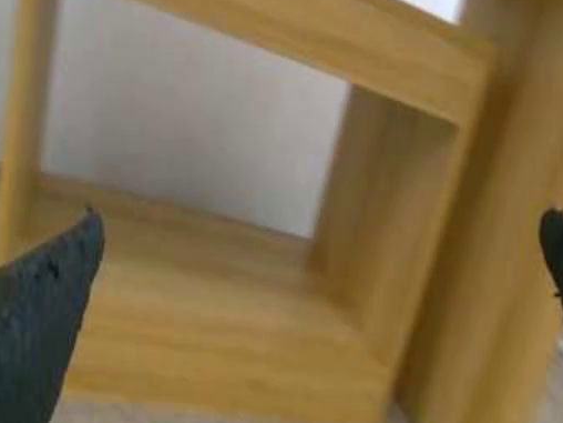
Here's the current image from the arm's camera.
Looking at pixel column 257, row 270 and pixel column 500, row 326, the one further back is pixel column 257, row 270.
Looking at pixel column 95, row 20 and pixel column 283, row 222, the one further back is pixel column 283, row 222.
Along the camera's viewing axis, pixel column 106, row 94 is 106.4 cm out.
